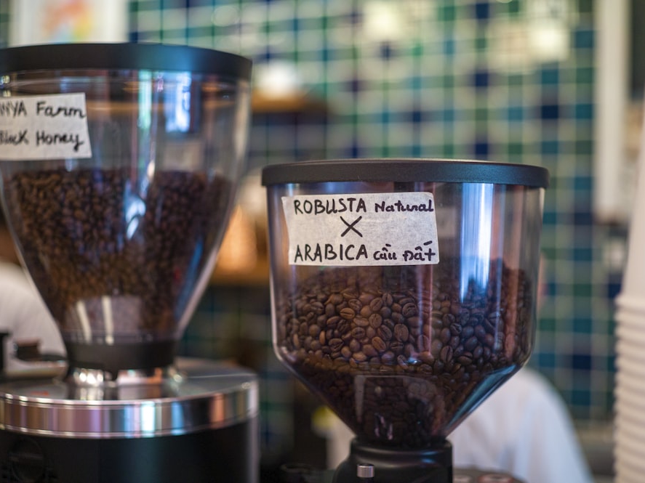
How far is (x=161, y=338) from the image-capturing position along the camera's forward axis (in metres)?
0.79

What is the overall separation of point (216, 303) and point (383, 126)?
102 centimetres

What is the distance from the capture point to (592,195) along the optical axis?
294 cm

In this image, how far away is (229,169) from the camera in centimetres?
82

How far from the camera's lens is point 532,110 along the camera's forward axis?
119 inches

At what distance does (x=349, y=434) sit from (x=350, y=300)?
1282mm

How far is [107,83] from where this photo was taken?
2.37 ft

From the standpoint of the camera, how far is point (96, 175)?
0.73m

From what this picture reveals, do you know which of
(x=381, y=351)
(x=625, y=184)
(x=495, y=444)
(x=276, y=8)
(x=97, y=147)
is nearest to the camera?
(x=381, y=351)

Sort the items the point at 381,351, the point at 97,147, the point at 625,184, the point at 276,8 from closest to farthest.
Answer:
the point at 381,351 < the point at 97,147 < the point at 625,184 < the point at 276,8

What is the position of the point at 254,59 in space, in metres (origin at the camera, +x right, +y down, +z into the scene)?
(-0.27, -0.74, 3.43)

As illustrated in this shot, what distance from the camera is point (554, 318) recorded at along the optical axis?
2982 millimetres

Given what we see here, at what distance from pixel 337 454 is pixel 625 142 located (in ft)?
4.92

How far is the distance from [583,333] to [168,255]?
8.05 feet

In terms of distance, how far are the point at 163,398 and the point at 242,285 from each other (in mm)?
2770

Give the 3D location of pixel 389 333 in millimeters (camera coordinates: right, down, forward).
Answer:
(47, 64, 593)

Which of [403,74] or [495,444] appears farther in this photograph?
[403,74]

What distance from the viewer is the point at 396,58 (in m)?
3.18

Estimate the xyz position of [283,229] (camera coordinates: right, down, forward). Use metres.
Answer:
(-0.03, -0.01, 0.65)

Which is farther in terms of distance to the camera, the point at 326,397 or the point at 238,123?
the point at 238,123

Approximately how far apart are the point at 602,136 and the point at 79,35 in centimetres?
218

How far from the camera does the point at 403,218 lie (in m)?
0.59
